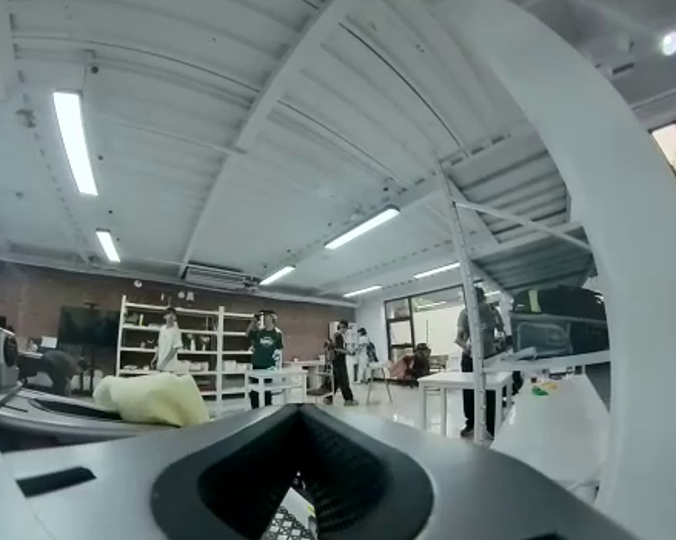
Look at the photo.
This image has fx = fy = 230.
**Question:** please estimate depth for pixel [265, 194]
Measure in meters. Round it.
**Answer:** Roughly 2.75m.

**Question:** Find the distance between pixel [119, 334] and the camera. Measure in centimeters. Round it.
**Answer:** Roughly 313cm.

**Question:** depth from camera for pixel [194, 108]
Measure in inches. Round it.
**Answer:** Roughly 60in.

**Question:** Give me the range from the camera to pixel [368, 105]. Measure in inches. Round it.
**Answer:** Roughly 70in.

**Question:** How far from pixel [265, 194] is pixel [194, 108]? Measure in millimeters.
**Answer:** Roughly 1330mm.

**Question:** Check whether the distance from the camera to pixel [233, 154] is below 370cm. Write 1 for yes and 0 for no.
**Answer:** 1

